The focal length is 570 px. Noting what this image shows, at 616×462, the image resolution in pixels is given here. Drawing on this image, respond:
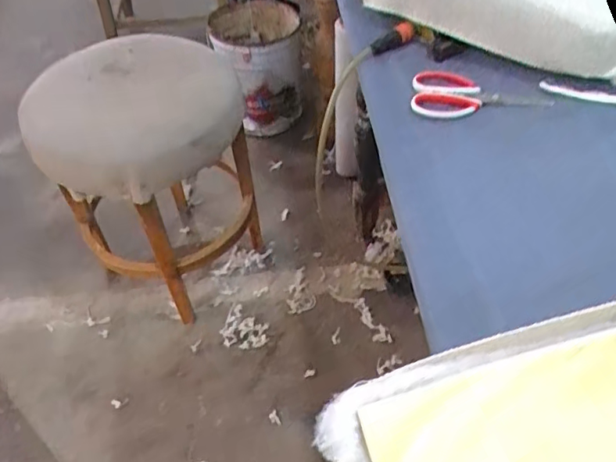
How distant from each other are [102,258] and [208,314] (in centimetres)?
34.0

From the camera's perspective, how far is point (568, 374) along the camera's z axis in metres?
0.444

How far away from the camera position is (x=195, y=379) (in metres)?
1.392

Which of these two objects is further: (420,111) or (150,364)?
(150,364)

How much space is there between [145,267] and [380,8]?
757 mm

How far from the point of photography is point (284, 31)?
1.723 meters

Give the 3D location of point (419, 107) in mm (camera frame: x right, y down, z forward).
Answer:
(154, -172, 791)

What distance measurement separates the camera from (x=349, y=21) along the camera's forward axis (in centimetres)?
110.8

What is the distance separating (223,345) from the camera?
1.457 meters

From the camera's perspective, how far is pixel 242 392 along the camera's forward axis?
1.362m

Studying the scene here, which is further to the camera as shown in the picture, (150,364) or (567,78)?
(150,364)

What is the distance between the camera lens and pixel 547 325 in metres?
0.486

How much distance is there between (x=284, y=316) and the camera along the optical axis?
150.3 cm

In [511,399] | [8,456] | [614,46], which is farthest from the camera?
[8,456]

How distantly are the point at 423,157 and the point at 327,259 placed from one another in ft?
3.015

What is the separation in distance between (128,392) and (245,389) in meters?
0.281

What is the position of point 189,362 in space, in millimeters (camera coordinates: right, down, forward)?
(-294, 327, 1420)

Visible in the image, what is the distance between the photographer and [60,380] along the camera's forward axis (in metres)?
1.480

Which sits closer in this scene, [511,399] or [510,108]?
[511,399]

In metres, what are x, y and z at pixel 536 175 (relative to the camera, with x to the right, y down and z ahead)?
(0.293, -0.072, 0.733)

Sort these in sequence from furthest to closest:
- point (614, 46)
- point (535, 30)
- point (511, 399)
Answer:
point (535, 30), point (614, 46), point (511, 399)

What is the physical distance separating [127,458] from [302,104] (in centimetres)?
111.5

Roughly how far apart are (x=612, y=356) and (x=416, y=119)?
428mm
